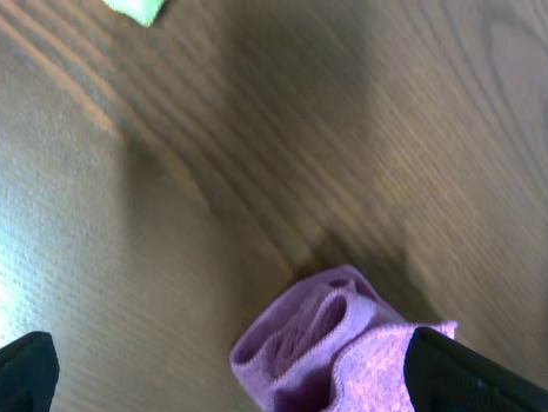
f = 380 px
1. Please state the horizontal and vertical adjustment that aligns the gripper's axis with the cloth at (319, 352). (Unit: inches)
2.1 in right, then 3.4 in down
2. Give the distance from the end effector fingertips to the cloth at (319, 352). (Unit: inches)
~5.1 in
